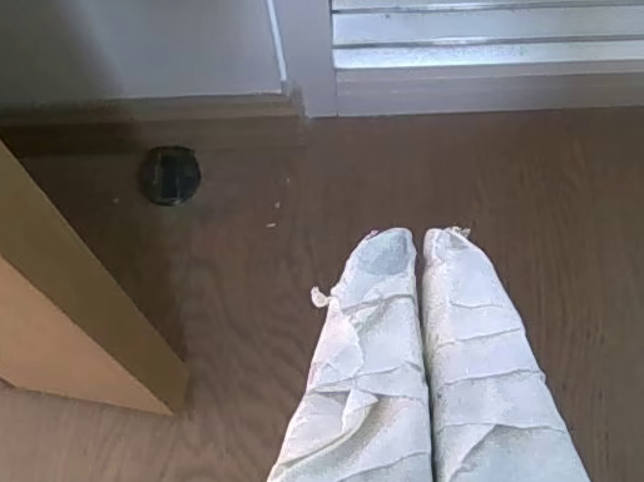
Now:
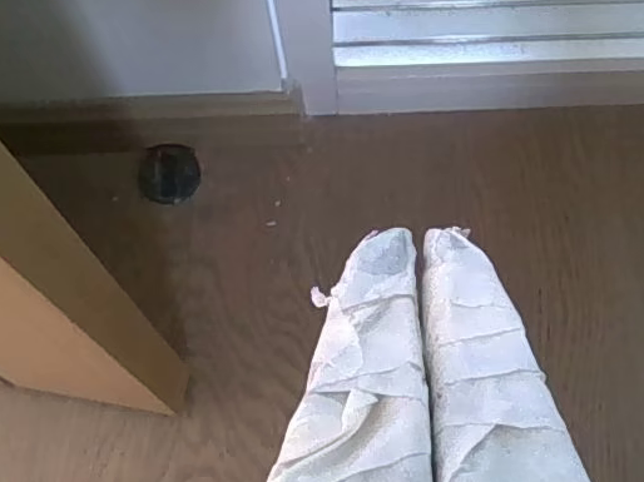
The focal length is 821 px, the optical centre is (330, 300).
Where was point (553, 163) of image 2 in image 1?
[552, 165]
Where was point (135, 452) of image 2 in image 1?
[135, 453]
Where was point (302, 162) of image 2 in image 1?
[302, 163]
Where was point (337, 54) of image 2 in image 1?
[337, 56]
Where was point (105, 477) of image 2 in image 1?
[105, 478]
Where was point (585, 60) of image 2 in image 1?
[584, 62]
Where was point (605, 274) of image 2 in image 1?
[604, 276]
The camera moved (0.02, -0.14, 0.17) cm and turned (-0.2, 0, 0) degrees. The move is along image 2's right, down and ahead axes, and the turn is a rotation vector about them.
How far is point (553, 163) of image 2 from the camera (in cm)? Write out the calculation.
In image 1: (552, 165)
Lens distortion: small
Corrected for the turn = (552, 165) rotated by (0.2, 0, 0) degrees = (552, 162)
Shift in x = 552 − 553 = -1 px, too small to triangulate
Depth by eye ≈ 81.7 cm
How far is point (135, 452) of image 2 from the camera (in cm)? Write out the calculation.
In image 1: (135, 453)
Lens distortion: small
Corrected for the turn = (135, 453) rotated by (0.2, 0, 0) degrees = (135, 450)
Shift in y = 450 − 452 = -2 px, too small to triangulate
Depth by eye ≈ 73.0 cm
